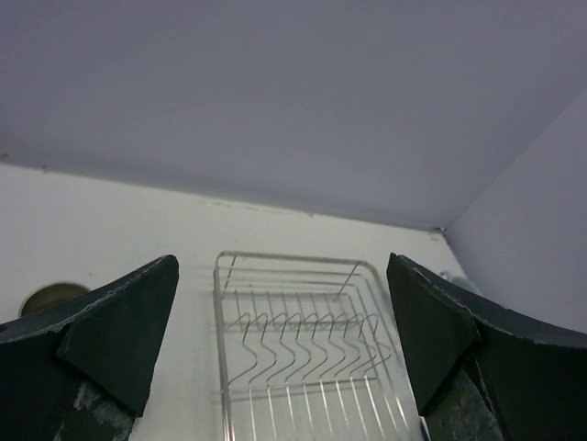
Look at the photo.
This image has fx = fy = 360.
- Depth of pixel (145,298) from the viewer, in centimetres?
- About 11.6cm.
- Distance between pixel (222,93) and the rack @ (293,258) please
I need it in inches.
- roughly 13.5in
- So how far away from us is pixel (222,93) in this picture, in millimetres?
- It's 653mm away.
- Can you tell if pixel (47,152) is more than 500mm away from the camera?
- yes
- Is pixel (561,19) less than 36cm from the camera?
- no
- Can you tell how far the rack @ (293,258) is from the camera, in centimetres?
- 72.5cm, roughly.
